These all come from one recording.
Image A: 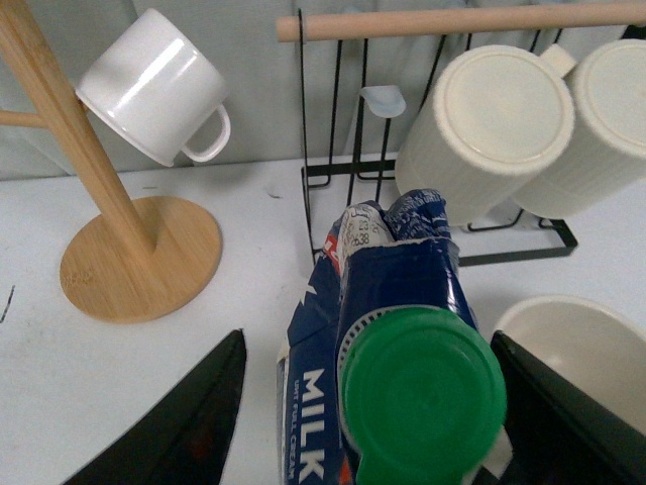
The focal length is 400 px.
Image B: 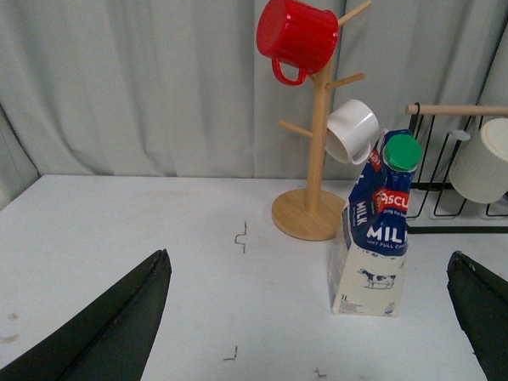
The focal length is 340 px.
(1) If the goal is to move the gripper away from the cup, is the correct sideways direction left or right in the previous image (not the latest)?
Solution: Right
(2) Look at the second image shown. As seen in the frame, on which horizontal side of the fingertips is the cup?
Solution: Right
